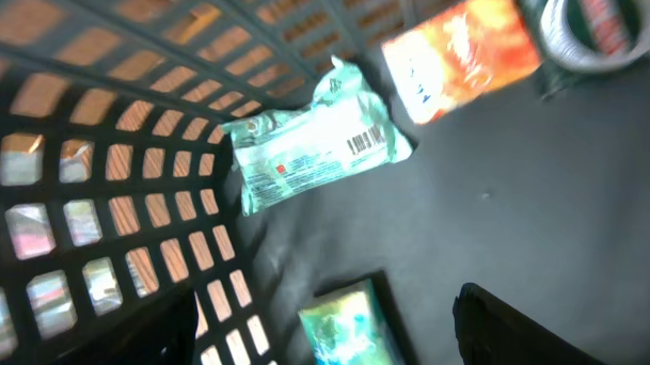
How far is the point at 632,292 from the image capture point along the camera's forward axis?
0.635ft

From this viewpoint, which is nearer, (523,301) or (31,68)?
(31,68)

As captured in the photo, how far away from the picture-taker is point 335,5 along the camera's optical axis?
0.541 ft

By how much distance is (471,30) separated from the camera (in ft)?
0.60

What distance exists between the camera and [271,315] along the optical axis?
0.26 m

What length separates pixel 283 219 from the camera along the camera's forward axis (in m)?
0.26

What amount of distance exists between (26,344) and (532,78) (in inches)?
11.11

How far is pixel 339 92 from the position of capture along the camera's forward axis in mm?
222

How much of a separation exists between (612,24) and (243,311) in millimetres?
273

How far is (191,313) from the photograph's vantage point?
0.10 meters

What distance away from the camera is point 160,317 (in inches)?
3.15

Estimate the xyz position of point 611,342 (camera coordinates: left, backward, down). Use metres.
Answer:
(-0.163, -0.197, 0.091)

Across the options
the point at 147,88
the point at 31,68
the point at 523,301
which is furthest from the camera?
the point at 523,301

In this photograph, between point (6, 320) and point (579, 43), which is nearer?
point (6, 320)

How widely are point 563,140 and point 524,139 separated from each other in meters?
0.02

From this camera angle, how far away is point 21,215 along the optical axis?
151mm

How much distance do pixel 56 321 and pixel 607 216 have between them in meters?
0.29

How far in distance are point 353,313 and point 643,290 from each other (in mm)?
163

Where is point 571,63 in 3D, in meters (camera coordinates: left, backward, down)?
(-0.128, -0.178, -0.062)

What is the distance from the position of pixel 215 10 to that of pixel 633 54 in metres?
0.20

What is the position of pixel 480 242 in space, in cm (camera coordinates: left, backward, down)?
(-9.8, -21.8, 3.8)

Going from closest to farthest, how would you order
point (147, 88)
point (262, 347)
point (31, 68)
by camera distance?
point (31, 68), point (147, 88), point (262, 347)
